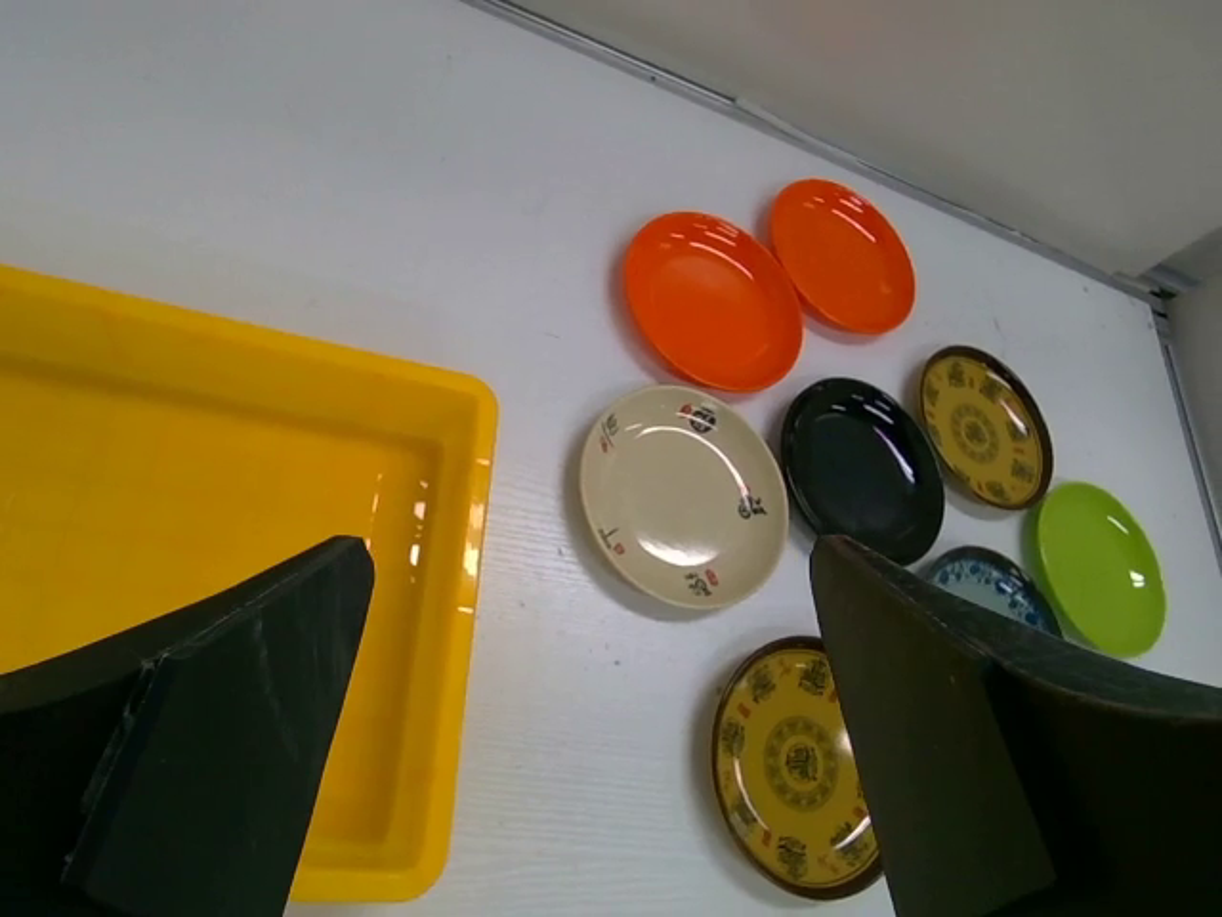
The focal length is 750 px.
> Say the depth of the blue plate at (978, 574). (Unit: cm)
57.6 cm
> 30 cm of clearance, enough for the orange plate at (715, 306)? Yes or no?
yes
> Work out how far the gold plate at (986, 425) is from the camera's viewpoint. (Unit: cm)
64.4 cm
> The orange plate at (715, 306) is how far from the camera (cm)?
56.0 cm
